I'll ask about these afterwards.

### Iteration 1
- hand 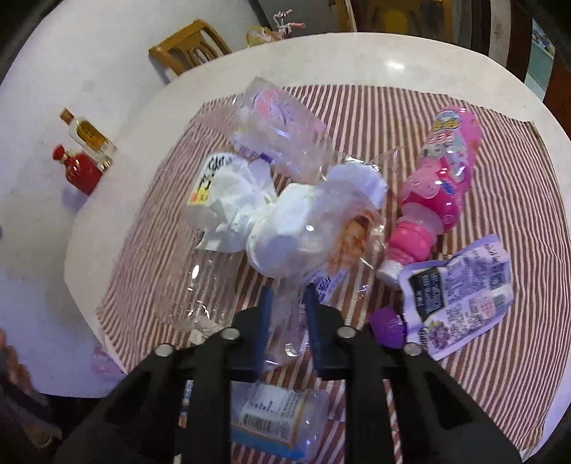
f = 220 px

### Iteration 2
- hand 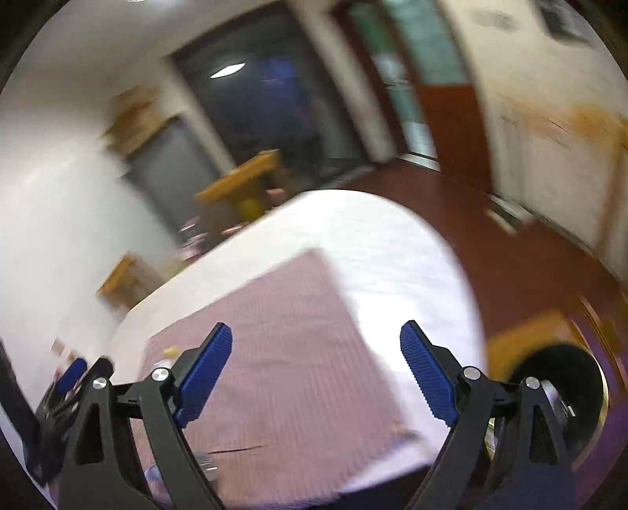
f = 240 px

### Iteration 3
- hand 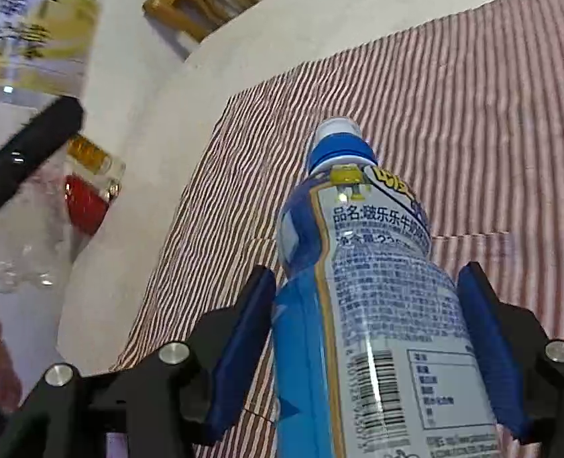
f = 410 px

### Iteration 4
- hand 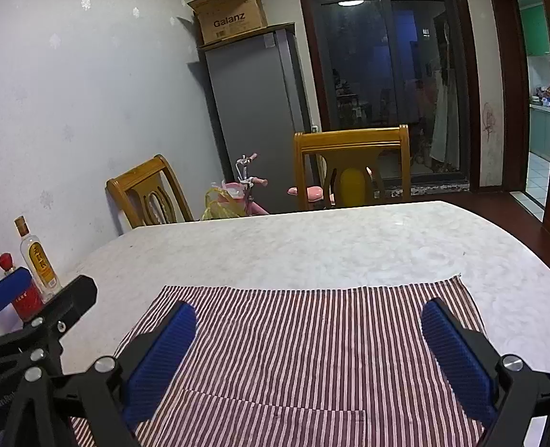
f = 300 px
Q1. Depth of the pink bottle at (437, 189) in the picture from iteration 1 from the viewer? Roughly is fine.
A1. That's 5 inches.

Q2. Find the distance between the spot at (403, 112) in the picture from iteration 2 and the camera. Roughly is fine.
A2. It's roughly 94 inches from the lens.

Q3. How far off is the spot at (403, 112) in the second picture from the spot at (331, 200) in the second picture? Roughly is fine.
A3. I'd say 100 inches.

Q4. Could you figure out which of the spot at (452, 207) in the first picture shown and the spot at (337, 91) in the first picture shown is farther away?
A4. The spot at (337, 91) in the first picture shown is the farther one.

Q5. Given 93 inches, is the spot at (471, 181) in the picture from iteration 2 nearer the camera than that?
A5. Yes.

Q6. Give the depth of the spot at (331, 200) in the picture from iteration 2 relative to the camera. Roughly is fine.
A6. 27 inches.

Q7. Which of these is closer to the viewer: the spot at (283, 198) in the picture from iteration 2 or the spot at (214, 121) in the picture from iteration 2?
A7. The spot at (283, 198) in the picture from iteration 2 is nearer.

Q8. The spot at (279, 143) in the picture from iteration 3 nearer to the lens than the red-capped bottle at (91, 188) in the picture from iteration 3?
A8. Yes.

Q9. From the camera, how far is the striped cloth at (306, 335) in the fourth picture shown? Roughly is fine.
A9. Around 17 inches.

